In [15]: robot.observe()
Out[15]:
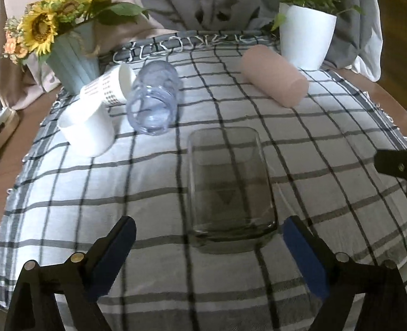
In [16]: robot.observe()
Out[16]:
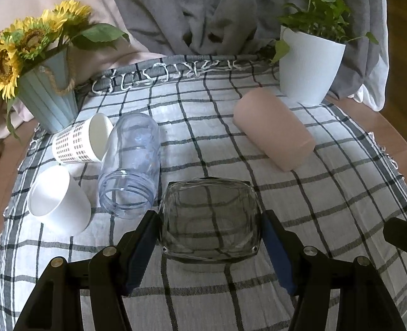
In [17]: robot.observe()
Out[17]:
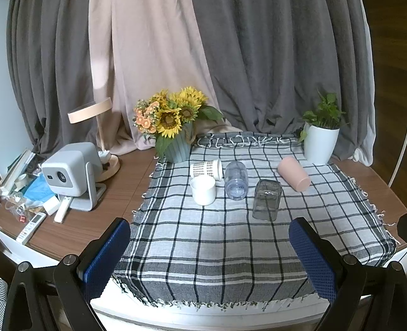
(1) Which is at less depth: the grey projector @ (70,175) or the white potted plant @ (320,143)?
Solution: grey projector
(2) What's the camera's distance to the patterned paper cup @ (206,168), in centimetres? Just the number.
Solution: 59.9
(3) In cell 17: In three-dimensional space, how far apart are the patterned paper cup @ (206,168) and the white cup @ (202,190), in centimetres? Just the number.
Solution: 11.8
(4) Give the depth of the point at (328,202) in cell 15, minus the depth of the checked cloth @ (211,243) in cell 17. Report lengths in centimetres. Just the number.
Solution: -25.1
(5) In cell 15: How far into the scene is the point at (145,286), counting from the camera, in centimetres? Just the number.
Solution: 13.4
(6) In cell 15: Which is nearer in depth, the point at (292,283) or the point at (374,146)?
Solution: point at (292,283)
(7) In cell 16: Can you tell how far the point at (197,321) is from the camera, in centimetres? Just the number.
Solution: 13.3
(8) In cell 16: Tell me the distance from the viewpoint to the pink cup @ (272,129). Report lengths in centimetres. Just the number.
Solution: 22.4
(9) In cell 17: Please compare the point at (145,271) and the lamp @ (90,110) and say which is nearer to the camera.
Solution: point at (145,271)
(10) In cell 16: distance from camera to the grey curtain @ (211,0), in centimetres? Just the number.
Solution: 31.4
